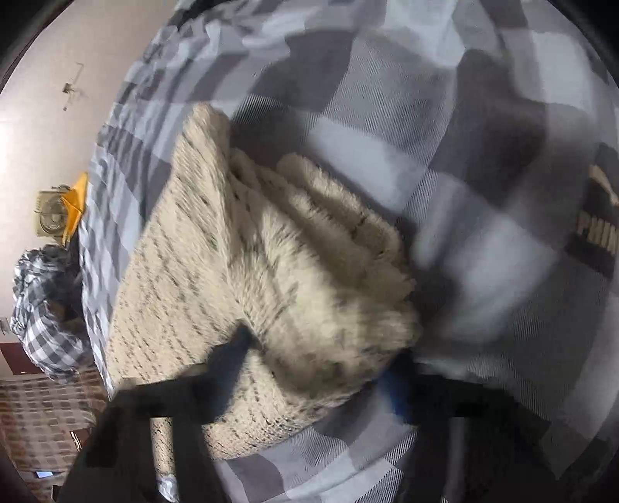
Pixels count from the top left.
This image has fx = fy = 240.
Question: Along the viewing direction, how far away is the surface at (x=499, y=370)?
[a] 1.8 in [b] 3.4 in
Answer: b

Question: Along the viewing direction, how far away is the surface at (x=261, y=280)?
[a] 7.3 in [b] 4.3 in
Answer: b

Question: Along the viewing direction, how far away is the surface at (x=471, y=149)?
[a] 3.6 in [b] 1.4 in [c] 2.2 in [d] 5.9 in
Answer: a

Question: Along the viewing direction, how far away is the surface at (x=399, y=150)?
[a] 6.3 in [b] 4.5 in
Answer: b

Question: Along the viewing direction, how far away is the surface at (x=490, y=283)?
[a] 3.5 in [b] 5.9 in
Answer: a

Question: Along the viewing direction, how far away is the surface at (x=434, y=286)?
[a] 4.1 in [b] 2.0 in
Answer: a

